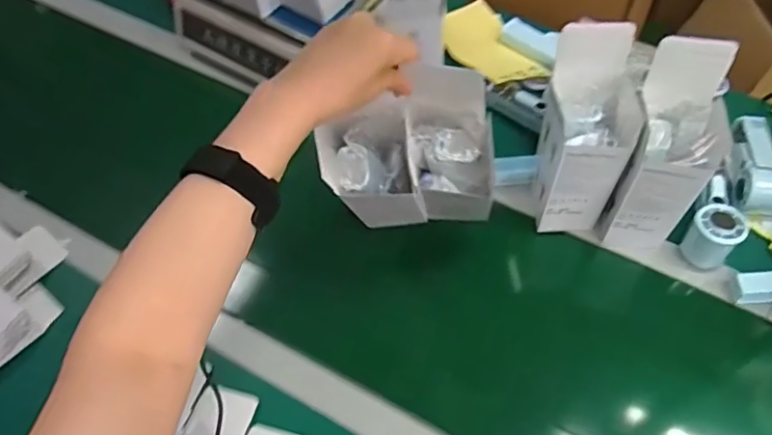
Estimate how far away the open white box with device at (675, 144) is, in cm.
60.9
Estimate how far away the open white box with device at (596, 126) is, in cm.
61.9
